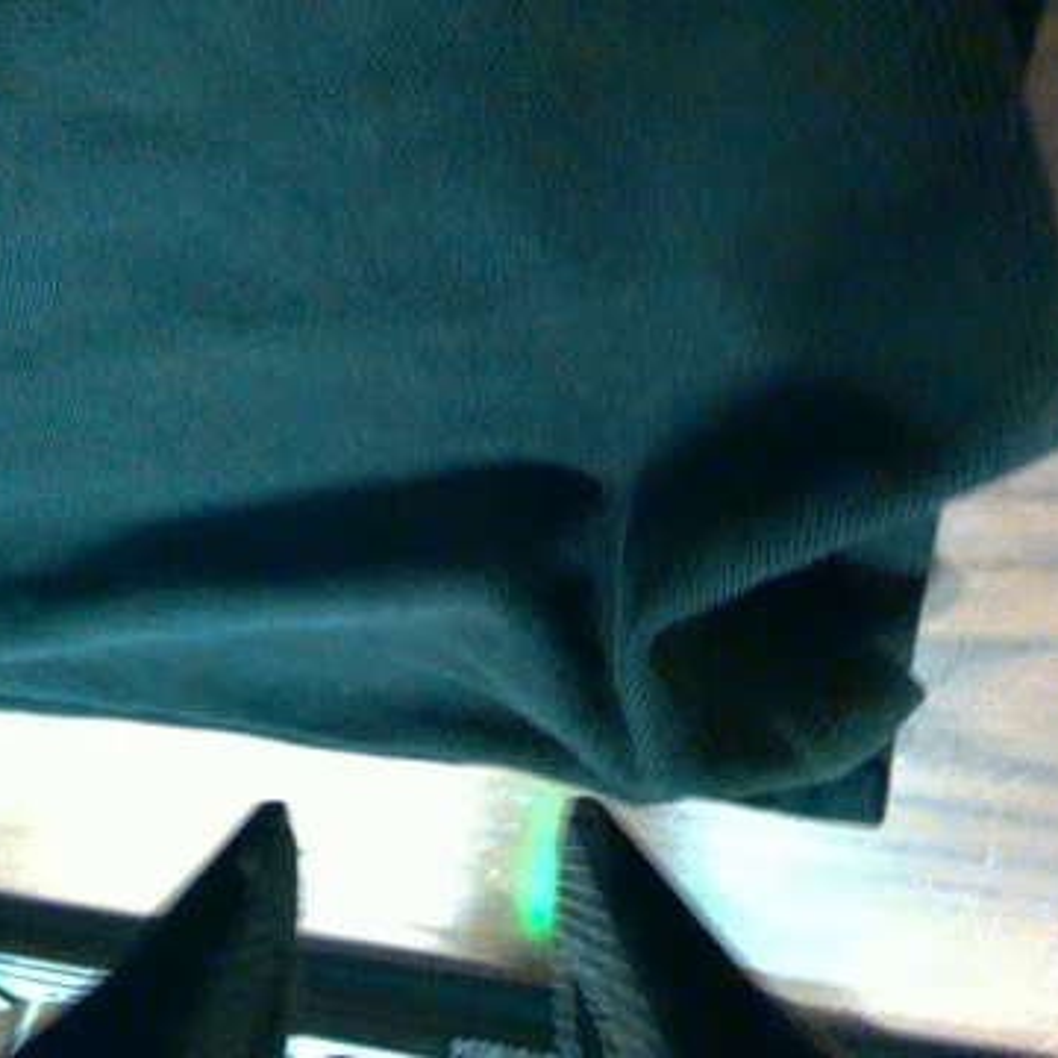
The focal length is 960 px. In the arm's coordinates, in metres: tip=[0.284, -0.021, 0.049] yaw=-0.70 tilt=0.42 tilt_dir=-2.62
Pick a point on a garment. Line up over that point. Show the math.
Garment: at (368, 377)
Spot straight below the gripper: (493, 471)
Offset right in the picture ~ -0.018 m
Offset up in the picture ~ 0.011 m
Picture right, in the arm's axes = (cos(yaw), sin(yaw)) = (cos(-0.70), sin(-0.70)) = (0.765, -0.644)
Picture up, in the arm's axes = (-sin(yaw), cos(yaw)) = (0.644, 0.765)
Move = offset right * picture right + offset up * picture up = -0.018 * (0.765, -0.644) + 0.011 * (0.644, 0.765) = (-0.007, 0.020) m
Goal = tip + move = (0.284, -0.021) + (-0.007, 0.020) = (0.277, -0.001) m
Distance to move = sqrt((-0.007)**2 + 0.020**2) = 0.021 m
Lined up before moving (within 0.02 m)? 0.021 >= 0.02, so no
